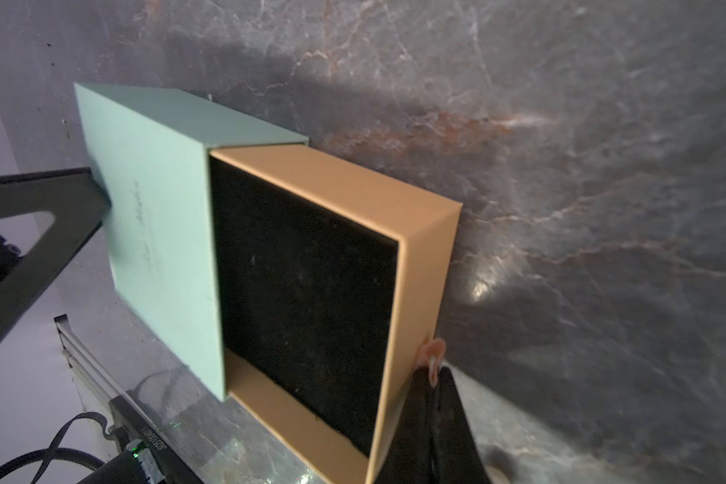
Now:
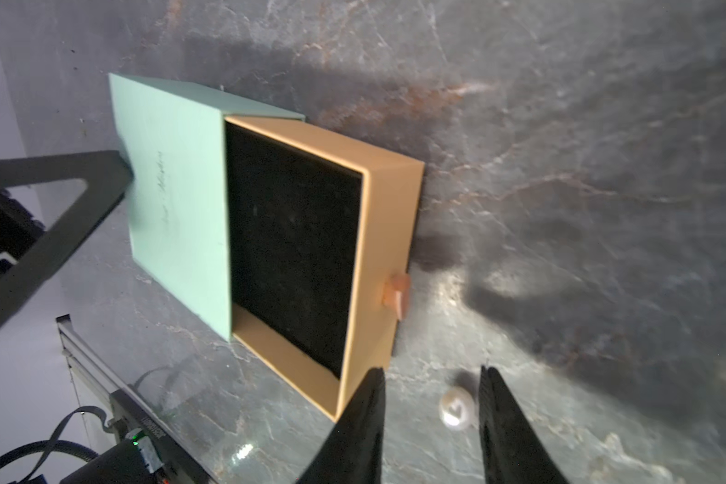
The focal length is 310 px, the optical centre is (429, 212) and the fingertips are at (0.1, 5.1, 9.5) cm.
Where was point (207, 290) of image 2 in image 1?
[196, 343]
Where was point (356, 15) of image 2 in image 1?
[371, 18]
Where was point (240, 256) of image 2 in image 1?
[236, 306]
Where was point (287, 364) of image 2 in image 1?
[296, 433]
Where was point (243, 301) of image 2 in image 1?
[241, 351]
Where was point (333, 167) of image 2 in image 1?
[355, 227]
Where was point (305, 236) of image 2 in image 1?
[317, 298]
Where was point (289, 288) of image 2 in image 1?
[299, 349]
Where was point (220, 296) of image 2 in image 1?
[211, 353]
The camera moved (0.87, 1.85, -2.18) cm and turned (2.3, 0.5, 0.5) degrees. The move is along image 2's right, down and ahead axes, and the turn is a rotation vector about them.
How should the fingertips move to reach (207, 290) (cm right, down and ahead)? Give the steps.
In image 1: (196, 343)
Lens distortion: small
With the camera's turn undone = (196, 343) rotated by (-2.3, -0.5, -0.5) degrees = (189, 361)
Shift in y = 361 - 290 = 71 px
Pixels from centre = 361 - 212 = 149 px
Depth = (focal length * move down - pixels from centre * move ahead) / shift = (310 * 1.85 - 149 * (-2.18)) / 71 = (573.5 - (-324.82)) / 71 = 898.32 / 71 = 12.7 cm
Right of the camera ~ -9.1 cm
Down from the camera ~ 3.0 cm
Offset = (right, down, depth) - fingertips = (-9.1, 3.0, 12.7) - (0.1, 5.1, 9.5) = (-9.2, -2.1, 3.2) cm
Is that point where the fingertips would close? no
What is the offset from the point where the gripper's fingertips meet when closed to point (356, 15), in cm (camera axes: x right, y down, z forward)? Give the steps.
In image 1: (371, 18)
Lens distortion: small, but non-square pixels can throw off triangulation
Depth ~ 11.0 cm
Right of the camera ~ -2.6 cm
Down from the camera ~ -6.5 cm
Offset = (right, down, depth) - fingertips = (-2.6, -6.5, 11.0) - (0.1, 5.1, 9.5) = (-2.7, -11.6, 1.5) cm
Is that point where the fingertips would close? no
